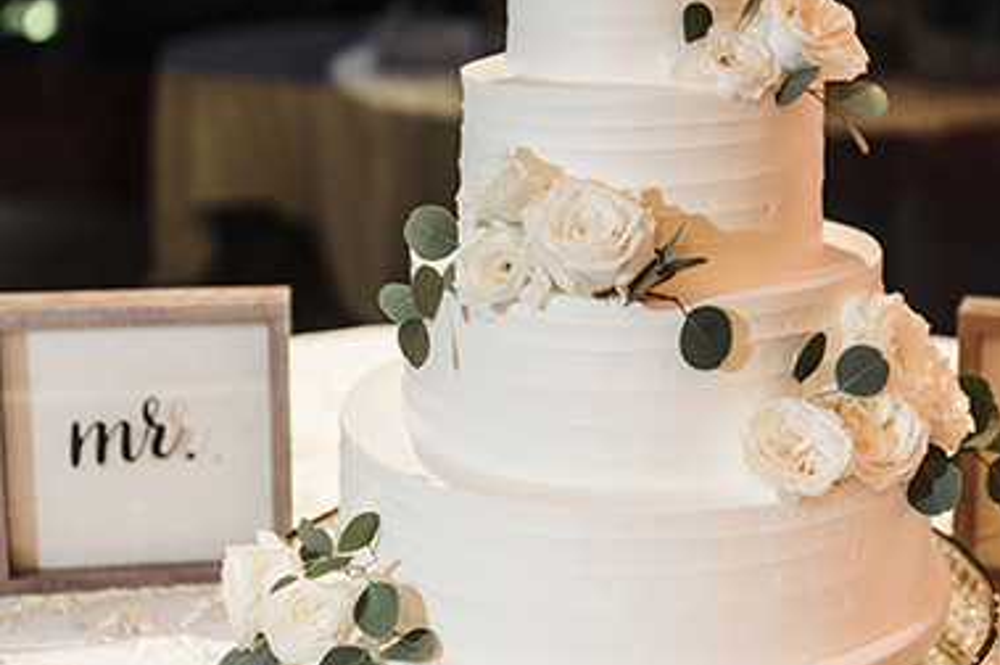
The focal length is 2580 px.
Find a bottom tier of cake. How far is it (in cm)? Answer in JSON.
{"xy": [642, 592], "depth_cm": 146.9}
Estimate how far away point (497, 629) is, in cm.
148.7
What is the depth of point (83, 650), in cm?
171.4
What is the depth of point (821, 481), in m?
1.46
